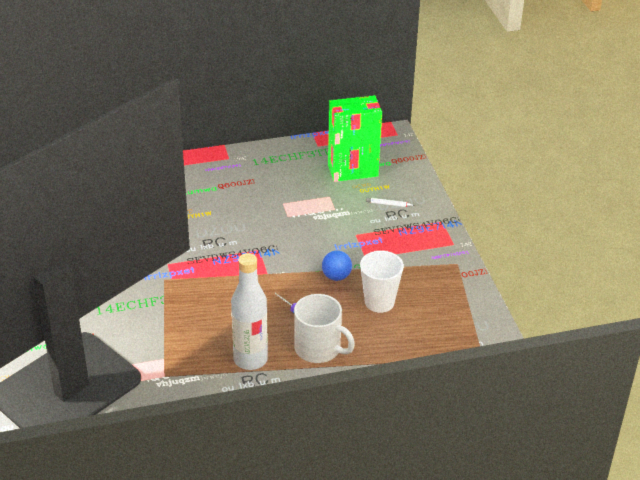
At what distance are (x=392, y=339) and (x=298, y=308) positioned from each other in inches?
7.30

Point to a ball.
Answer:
[336, 265]

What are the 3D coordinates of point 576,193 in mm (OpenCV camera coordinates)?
(809, -147, 3944)

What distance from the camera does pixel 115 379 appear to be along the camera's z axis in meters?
2.147

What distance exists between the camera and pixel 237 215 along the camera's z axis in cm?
250.1

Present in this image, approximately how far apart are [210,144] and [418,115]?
1.687 m

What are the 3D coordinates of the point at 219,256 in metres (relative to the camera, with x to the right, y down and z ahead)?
(-0.193, 0.032, 2.407)

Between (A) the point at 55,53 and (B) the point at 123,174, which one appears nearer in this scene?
(B) the point at 123,174

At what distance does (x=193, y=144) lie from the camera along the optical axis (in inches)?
105.10

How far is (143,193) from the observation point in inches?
80.61

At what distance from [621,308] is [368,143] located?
4.331 ft

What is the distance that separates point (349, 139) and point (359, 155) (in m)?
0.049

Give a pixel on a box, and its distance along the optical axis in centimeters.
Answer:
[354,138], 252.5 centimeters

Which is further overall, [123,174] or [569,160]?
[569,160]

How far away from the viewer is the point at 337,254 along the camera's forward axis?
7.639ft

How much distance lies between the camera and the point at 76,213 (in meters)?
1.950

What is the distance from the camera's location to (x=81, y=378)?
2.112 metres

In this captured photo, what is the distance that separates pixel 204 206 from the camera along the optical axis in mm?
2521

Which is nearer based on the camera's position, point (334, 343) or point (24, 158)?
point (24, 158)
